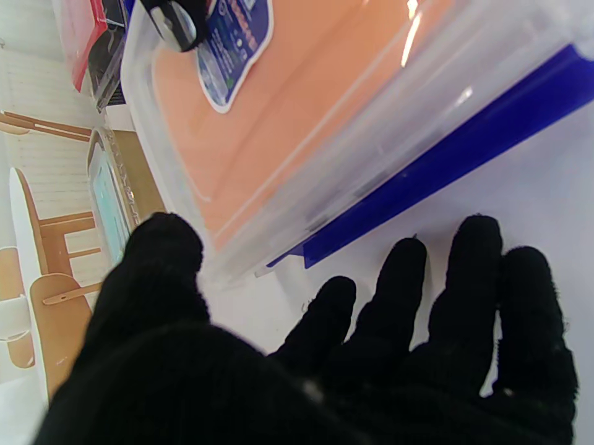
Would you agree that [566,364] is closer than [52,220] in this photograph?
Yes

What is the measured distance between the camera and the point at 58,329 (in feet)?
1.527

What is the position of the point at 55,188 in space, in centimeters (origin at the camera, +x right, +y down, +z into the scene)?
(-34.1, -4.9, 51.5)

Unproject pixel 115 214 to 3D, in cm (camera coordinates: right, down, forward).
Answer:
(-18.0, -0.8, 35.9)

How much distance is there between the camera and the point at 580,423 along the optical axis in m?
0.119

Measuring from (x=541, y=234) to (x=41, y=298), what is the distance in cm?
54.6

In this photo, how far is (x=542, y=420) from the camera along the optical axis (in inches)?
2.63

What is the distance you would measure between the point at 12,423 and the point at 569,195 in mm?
576

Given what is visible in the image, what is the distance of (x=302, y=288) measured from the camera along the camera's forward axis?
24.0cm

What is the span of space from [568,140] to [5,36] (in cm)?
72.1

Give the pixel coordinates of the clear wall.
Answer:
(283,123)

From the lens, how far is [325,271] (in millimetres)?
218

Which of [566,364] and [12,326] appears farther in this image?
[12,326]

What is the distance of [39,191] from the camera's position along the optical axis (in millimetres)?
502

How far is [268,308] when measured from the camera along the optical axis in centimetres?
27.8

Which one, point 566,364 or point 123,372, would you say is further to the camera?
point 566,364

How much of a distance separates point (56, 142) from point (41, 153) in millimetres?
28

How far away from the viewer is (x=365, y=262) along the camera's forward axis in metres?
0.189
